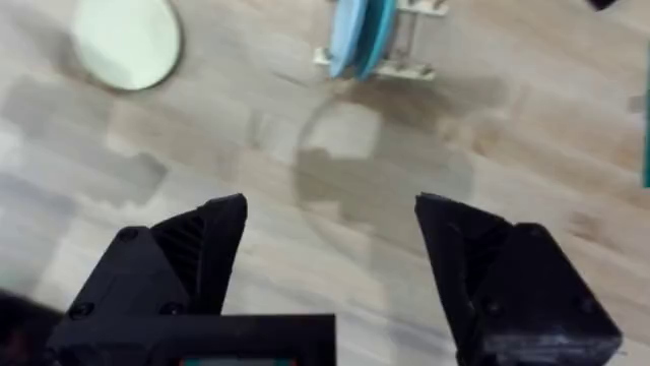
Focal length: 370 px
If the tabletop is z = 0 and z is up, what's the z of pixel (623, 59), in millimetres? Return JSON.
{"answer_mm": 0}
